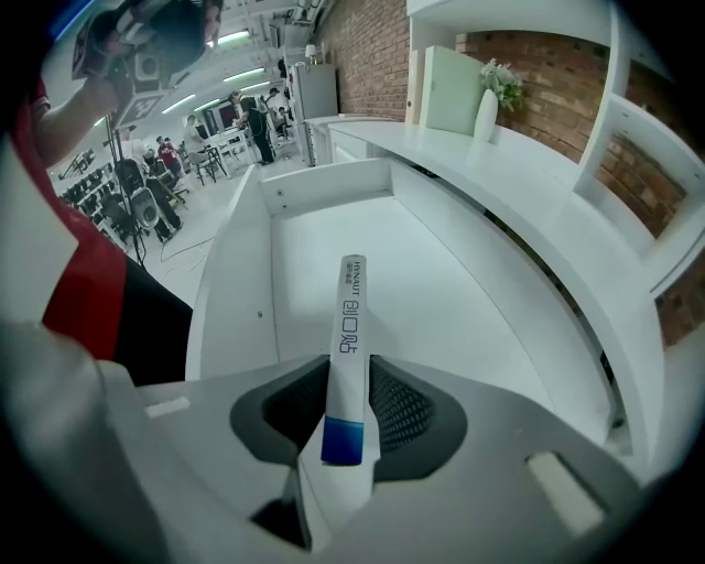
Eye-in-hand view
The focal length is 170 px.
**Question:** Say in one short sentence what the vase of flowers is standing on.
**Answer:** The vase is standing on the white countertop.

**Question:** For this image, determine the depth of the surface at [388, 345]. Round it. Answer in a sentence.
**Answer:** The range from the camera to the surface at [388, 345] is 0.18 m.

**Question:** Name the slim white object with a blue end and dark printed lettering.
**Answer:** A slim cardboard box

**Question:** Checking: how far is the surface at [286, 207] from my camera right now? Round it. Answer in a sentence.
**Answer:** The camera's distance to the surface at [286, 207] comes out to 0.34 m.

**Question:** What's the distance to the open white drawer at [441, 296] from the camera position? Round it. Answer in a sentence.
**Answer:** The open white drawer at [441, 296] appears at a camera distance of 0.21 m.

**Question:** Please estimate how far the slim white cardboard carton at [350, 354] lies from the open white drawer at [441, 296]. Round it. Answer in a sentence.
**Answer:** Between the slim white cardboard carton at [350, 354] and the open white drawer at [441, 296], the distance is 0.17 m.

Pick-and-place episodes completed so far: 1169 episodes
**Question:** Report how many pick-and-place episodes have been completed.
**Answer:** 1169 episodes

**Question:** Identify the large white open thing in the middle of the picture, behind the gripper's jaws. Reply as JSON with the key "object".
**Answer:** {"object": "open drawer"}

